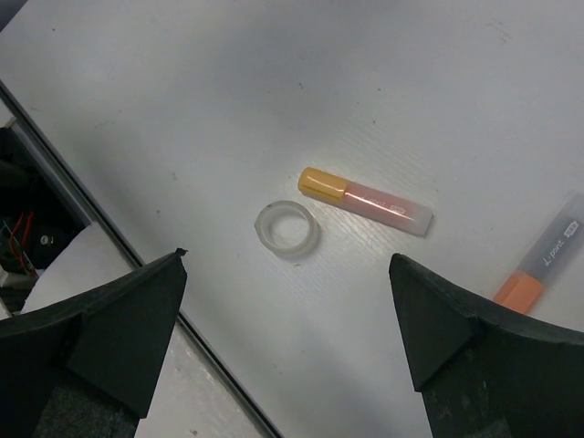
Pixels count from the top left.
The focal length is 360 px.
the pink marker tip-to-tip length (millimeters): 117
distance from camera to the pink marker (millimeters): 306
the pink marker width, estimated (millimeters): 24
